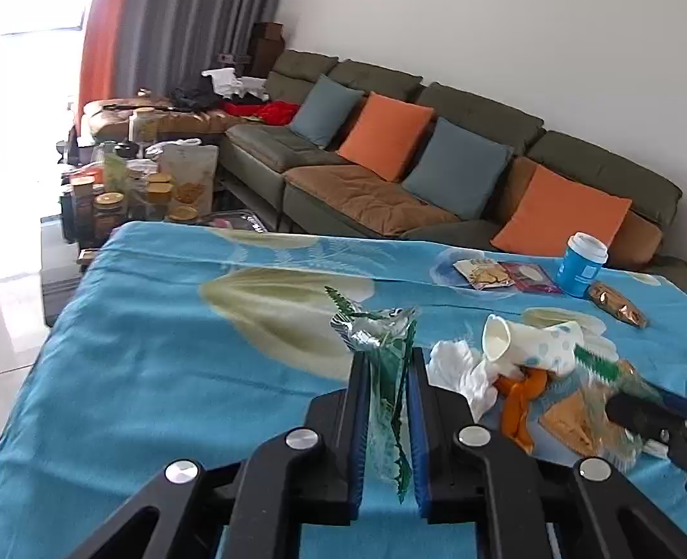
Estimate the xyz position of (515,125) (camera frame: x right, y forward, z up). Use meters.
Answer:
(0.771, 1.571, 0.699)

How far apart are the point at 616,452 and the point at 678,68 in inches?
71.56

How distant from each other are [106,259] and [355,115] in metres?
1.970

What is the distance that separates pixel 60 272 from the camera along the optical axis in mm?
751

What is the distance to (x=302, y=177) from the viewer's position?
1.651 meters

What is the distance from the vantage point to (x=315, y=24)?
274.3 centimetres

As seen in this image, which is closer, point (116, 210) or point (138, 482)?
point (138, 482)

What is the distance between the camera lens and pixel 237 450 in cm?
20.0

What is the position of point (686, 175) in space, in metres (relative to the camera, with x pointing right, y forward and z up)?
(1.456, 1.162, 0.432)

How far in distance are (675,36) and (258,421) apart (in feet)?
6.693

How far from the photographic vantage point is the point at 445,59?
1.966 meters

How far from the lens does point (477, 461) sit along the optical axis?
6.7cm

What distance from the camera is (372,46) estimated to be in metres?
2.358

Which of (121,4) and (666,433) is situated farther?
(121,4)

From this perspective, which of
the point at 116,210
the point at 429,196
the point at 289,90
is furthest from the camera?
the point at 289,90

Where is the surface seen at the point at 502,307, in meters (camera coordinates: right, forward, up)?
(0.169, 0.394, -0.031)

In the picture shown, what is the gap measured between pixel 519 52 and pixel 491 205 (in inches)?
35.43

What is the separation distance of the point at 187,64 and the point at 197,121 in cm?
144.1

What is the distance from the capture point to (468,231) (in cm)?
141.3

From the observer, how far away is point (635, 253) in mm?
1137

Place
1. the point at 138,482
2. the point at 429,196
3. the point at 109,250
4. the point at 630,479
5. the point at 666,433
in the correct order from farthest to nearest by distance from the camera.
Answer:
the point at 429,196, the point at 109,250, the point at 630,479, the point at 138,482, the point at 666,433

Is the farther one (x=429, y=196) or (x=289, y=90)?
(x=289, y=90)

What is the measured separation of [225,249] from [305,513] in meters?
0.339
